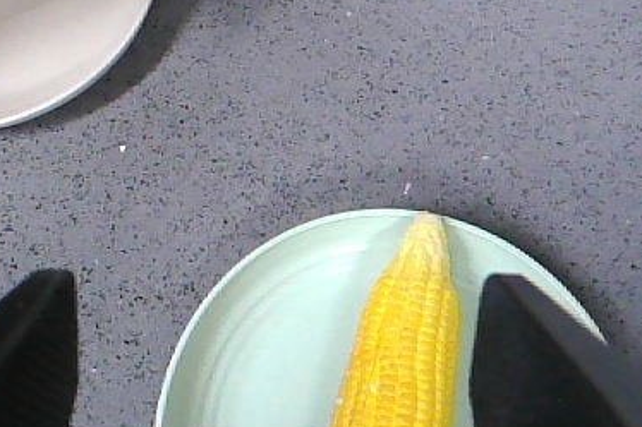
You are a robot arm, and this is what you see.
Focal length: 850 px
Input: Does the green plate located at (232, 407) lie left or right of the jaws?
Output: left
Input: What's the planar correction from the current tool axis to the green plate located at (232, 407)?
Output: 0.8 in to the left, then 6.9 in down
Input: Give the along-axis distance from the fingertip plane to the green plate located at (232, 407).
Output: 7.7 in
